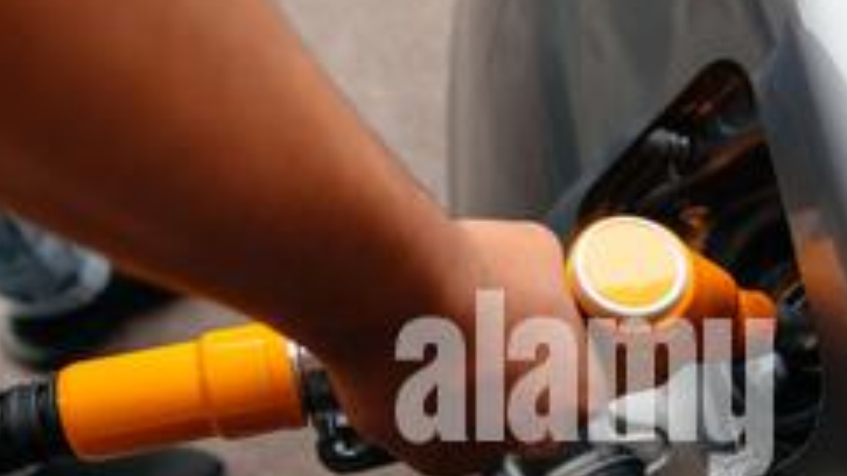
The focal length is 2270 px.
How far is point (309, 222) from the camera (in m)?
0.769
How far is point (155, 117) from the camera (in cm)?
72.2
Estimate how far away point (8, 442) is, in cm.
91.3
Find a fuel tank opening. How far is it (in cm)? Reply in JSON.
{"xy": [722, 225], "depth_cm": 104.8}
